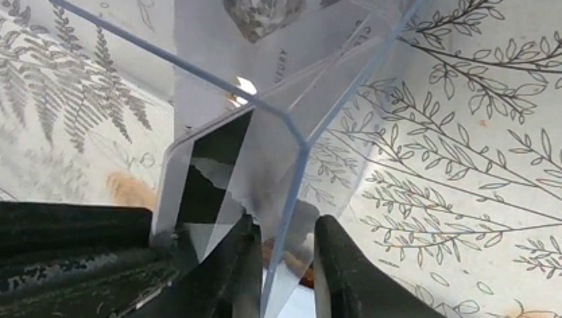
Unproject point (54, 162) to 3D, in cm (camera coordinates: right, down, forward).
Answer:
(-11.9, 0.2, 30.8)

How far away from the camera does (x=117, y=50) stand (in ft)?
0.70

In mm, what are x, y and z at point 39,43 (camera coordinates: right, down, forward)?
(-99, -47, 239)

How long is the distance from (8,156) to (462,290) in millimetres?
262

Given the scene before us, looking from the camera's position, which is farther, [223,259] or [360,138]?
[360,138]

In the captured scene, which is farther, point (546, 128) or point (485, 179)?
point (485, 179)

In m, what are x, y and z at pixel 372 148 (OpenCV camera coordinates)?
(0.028, -0.003, 0.177)

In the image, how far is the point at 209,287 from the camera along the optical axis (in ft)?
0.32

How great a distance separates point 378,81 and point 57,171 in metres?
0.21

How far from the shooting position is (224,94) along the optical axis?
19.0 centimetres

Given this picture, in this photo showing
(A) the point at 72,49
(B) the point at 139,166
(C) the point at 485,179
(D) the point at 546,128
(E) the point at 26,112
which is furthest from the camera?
(E) the point at 26,112

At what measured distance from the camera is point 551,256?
166mm

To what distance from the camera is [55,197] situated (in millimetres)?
337

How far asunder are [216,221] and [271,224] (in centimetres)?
1.8

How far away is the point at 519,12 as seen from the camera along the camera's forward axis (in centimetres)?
12.6

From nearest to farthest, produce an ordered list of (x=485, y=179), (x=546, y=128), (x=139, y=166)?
1. (x=546, y=128)
2. (x=485, y=179)
3. (x=139, y=166)

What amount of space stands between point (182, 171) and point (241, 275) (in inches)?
1.07

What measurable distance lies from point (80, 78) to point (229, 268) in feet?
0.53

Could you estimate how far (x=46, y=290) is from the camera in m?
0.10

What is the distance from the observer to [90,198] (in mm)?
311

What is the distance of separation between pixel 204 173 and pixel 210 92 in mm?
72

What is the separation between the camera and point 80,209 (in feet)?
0.36

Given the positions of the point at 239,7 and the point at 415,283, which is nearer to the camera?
the point at 239,7
